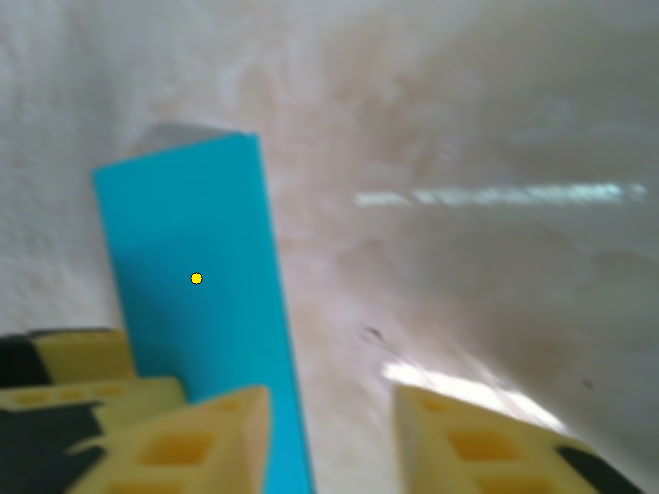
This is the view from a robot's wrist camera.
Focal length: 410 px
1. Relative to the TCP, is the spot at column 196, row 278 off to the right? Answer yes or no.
No.
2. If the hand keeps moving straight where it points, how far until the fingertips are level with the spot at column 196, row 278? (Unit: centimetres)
7.1
